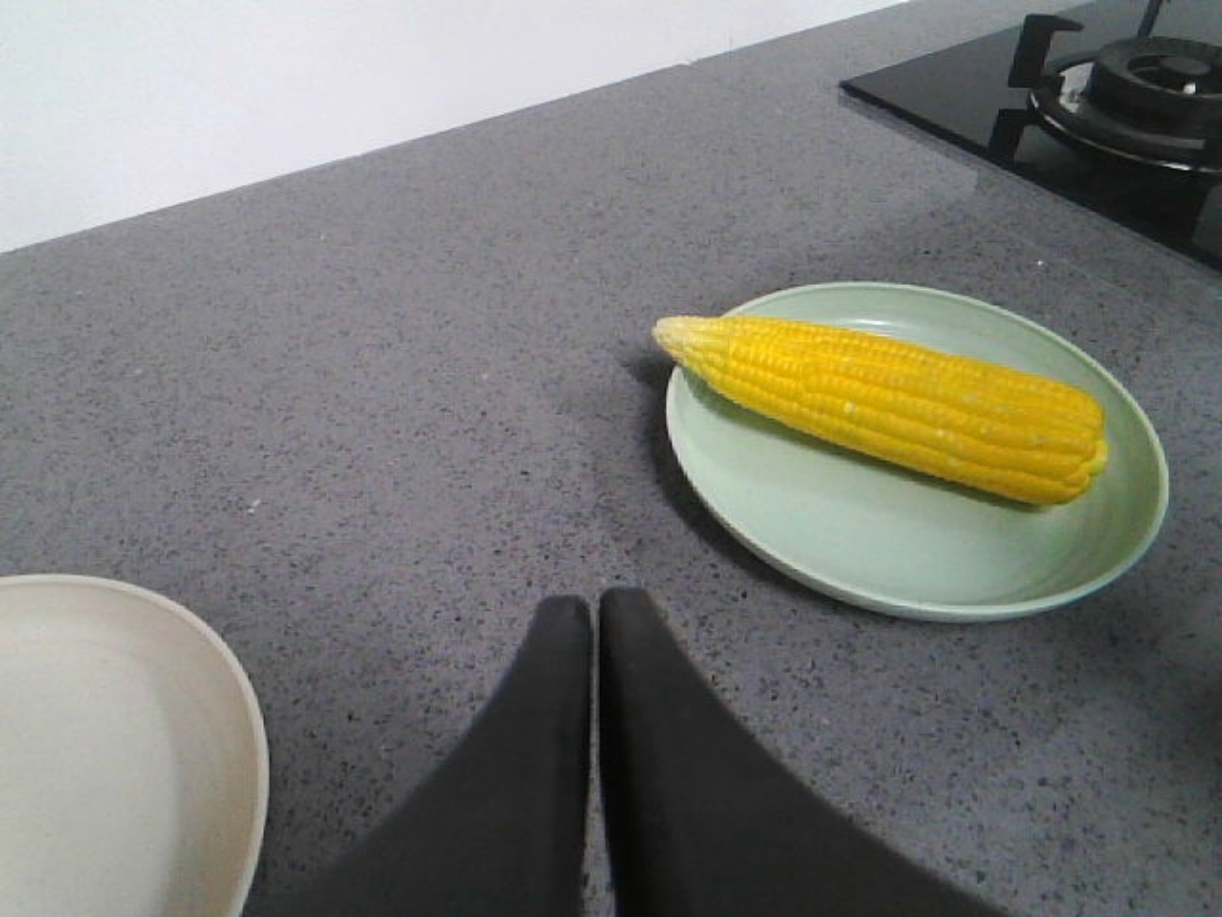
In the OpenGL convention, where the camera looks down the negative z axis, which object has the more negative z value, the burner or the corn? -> the burner
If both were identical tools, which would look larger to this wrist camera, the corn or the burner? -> the corn
